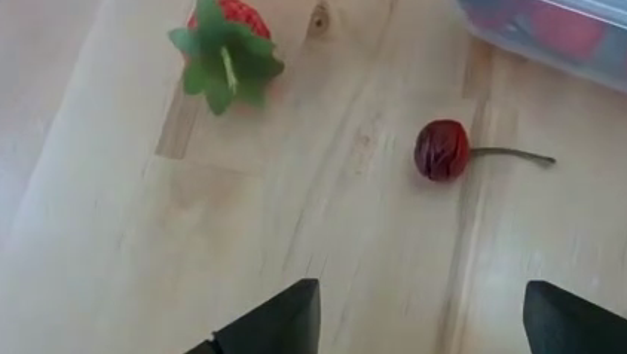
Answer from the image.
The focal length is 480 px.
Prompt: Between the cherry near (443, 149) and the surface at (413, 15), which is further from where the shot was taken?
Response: surface at (413, 15)

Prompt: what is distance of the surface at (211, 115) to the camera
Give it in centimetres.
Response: 19.5

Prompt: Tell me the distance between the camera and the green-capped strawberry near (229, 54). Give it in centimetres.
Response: 17.2

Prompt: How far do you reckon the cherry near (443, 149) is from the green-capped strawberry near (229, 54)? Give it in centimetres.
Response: 7.9

